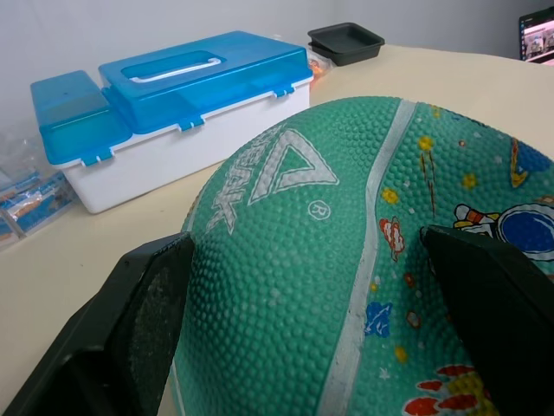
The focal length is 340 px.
In the depth comparison of the spot at (160, 312) and the spot at (356, 60), the closer one is the spot at (160, 312).
In the depth comparison of the spot at (327, 123) and the spot at (47, 88), the closer one is the spot at (327, 123).
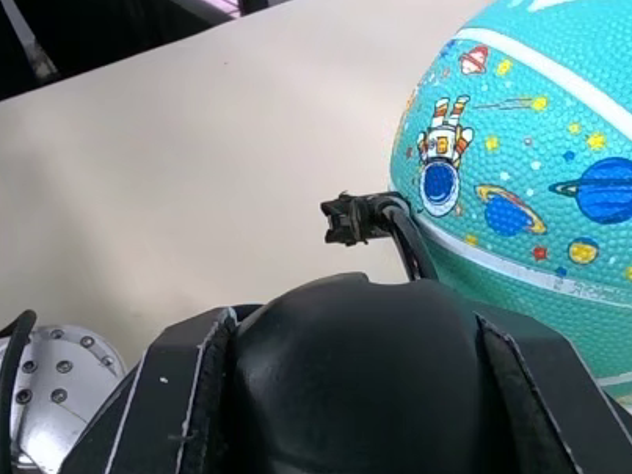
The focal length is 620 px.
In the depth comparison of the spot at (607, 366) and the spot at (57, 167), the closer one is the spot at (607, 366).
In the depth comparison of the spot at (549, 69) and the spot at (116, 438), the closer one is the spot at (116, 438).
